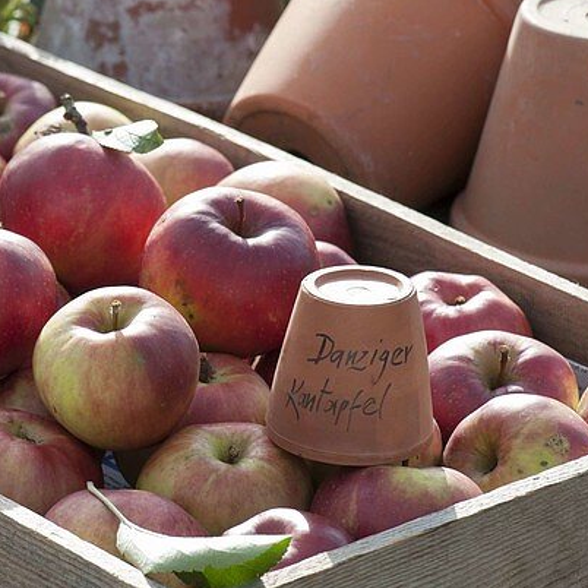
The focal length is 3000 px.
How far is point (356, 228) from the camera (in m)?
1.27
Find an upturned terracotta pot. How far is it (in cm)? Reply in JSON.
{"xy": [407, 31], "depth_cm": 135.2}
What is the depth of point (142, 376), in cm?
108.1
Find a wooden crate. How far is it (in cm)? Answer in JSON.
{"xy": [38, 566], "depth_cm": 101.9}
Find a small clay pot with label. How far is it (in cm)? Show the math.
Position in the image: (354, 370)
Edges: (347, 465), (359, 266)
Size in the image = sqrt((359 - 347)**2 + (465 - 266)**2) = 199 px
Actual size ~ 7.1 cm
Depth = focal length * actual size / size in the image = 3000 * 7.1 / 199 = 107.0 cm
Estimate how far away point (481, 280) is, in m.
1.19
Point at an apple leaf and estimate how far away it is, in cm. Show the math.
Position in the image: (196, 552)
Edges: (116, 539), (277, 562)
Size in the image = sqrt((277 - 116)**2 + (562 - 539)**2) = 163 px
Actual size ~ 5.3 cm
Depth = focal length * actual size / size in the image = 3000 * 5.3 / 163 = 97.5 cm
